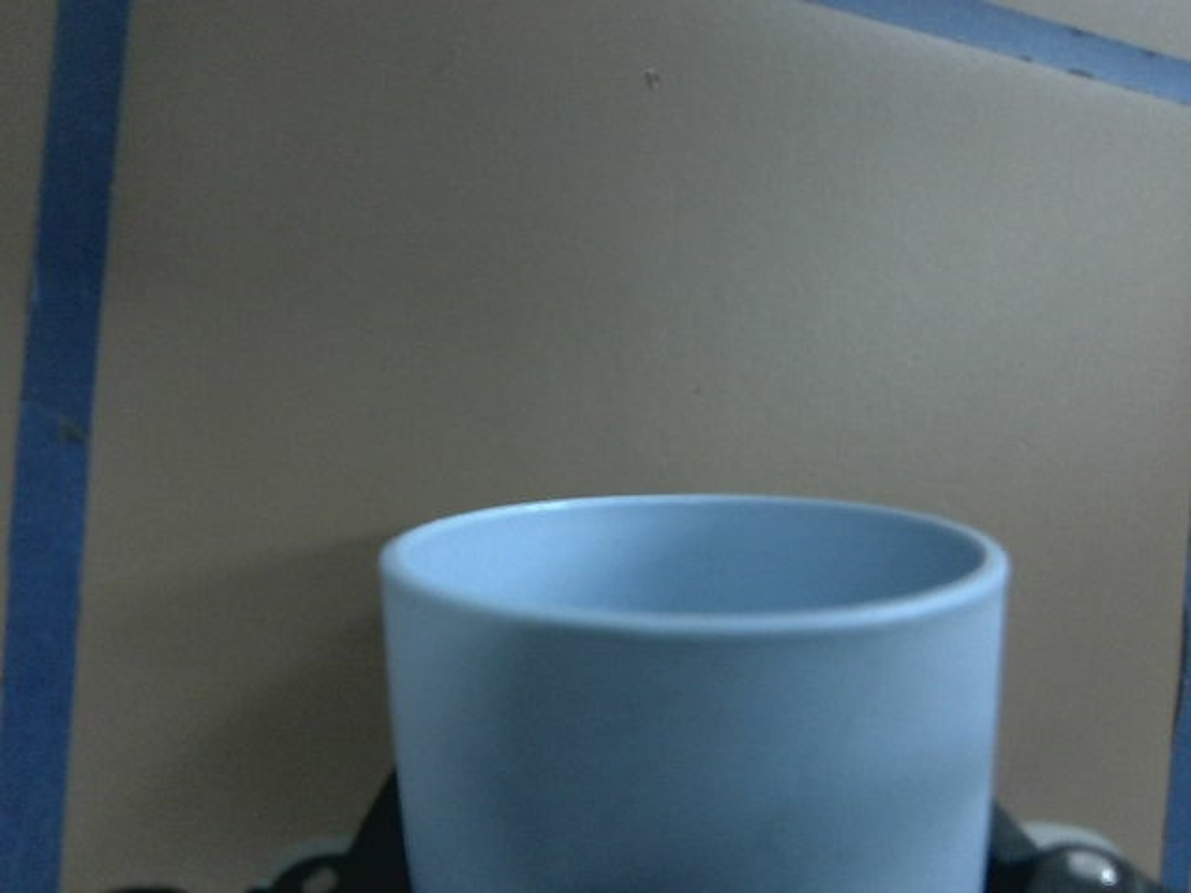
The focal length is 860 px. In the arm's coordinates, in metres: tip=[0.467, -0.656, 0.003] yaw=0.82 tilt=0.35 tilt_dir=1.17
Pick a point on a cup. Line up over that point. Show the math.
Cup: at (655, 693)
Going straight down, the gripper lands at: (651, 750)
Error right in the picture ≈ -0.028 m
Error up in the picture ≈ 0.031 m
Picture right, in the arm's axes = (cos(yaw), sin(yaw)) = (cos(0.82), sin(0.82)) = (0.682, 0.731)
Picture up, in the arm's axes = (-sin(yaw), cos(yaw)) = (-0.731, 0.682)
Move = error right · picture right + error up · picture up = -0.028 · (0.682, 0.731) + 0.031 · (-0.731, 0.682) = (-0.042, 0.001) m
Goal = tip + move = (0.467, -0.656) + (-0.042, 0.001) = (0.425, -0.655) m
Length of the move = √((-0.042)² + 0.001²) = 0.042 m
Already lined up (within 0.02 m)? 0.042 ≥ 0.02, so no
